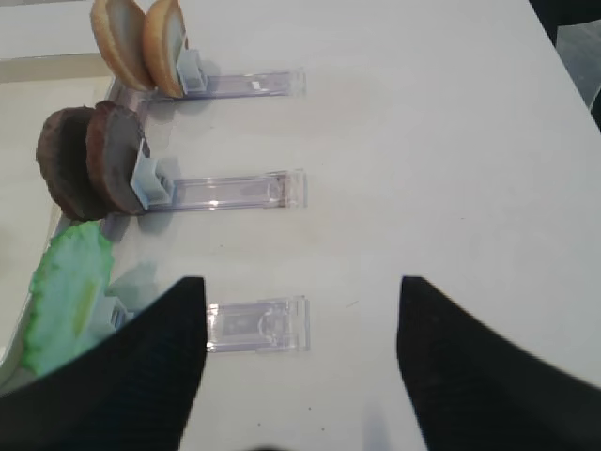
> I need the actual distance from the point at (505, 14) to the upright lettuce near (66, 292), not the on-screen one.
21.5 inches.
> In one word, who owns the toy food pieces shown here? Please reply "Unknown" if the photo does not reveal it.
Unknown
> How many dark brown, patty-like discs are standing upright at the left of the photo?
Two dark brown discs.
> Is the distance from the camera to the point at (291, 67) greater than the distance to the upright lettuce near (66, 292)?
Yes.
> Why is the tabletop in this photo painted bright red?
The tabletop is not red; it is white.
